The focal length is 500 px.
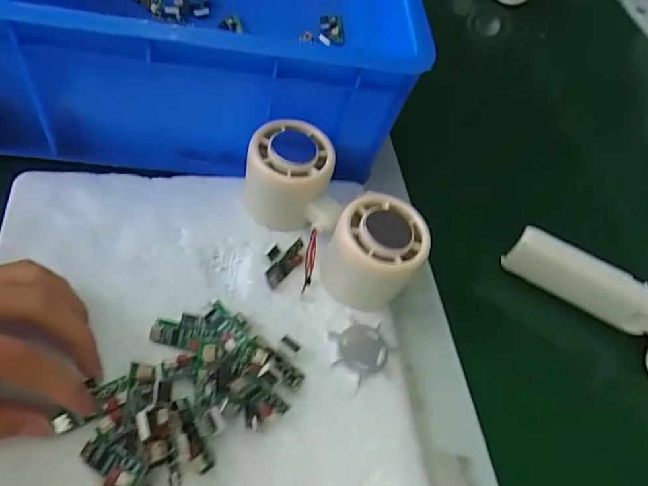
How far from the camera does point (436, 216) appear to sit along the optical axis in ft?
5.16

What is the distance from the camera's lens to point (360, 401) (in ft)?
0.95

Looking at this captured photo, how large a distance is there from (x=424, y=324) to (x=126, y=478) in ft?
0.68

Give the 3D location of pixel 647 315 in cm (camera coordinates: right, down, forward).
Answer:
(22.1, 5.0, 35.5)

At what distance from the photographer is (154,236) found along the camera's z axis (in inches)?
12.56

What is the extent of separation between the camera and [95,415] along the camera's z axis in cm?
24.7

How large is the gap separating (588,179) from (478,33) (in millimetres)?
739

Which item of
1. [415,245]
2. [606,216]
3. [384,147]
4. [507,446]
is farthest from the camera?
[606,216]

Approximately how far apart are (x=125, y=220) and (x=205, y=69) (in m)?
0.11

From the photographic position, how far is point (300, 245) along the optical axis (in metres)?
0.33

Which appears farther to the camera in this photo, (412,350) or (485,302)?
(485,302)

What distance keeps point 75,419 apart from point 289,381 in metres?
0.11

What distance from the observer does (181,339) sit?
0.28 meters

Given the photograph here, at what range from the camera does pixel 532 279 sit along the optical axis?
1.262ft

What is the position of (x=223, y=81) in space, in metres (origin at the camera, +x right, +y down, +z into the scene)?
(-0.061, -0.098, 0.296)

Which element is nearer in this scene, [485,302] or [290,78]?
[290,78]

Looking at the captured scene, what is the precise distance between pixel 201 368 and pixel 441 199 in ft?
4.37

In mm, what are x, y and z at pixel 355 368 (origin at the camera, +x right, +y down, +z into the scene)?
(18, 75, 299)

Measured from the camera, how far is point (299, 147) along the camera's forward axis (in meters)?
0.34

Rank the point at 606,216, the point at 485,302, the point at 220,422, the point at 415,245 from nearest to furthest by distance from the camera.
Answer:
1. the point at 220,422
2. the point at 415,245
3. the point at 485,302
4. the point at 606,216

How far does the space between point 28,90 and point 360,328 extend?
0.26 metres

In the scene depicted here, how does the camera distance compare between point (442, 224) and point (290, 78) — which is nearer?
point (290, 78)

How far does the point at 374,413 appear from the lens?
28.8 centimetres
